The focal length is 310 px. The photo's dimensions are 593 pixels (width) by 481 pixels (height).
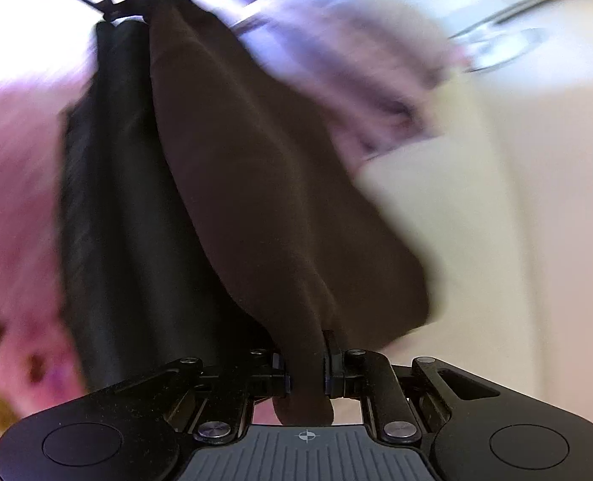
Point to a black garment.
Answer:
(112, 223)

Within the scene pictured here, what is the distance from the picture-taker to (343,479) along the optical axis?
0.142 feet

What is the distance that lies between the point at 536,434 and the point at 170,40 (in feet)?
0.69

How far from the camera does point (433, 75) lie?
0.61 m

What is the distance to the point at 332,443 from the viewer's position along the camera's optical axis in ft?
0.17

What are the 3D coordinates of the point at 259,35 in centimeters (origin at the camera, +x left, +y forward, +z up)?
(7.4, 55.0, 41.9)

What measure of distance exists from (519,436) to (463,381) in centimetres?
2.6

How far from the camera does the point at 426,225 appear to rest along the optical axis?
1.406 feet

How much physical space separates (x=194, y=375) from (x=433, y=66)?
0.76 meters

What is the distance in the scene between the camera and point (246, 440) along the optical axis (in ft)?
0.17

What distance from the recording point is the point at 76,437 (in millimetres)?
45

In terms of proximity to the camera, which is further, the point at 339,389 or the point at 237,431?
the point at 339,389

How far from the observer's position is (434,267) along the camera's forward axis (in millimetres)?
368

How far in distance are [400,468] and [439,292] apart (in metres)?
0.33

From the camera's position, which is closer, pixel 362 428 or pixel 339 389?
pixel 362 428

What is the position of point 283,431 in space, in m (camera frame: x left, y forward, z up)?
(0.003, 0.056, -0.038)

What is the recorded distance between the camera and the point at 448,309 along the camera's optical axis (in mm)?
325
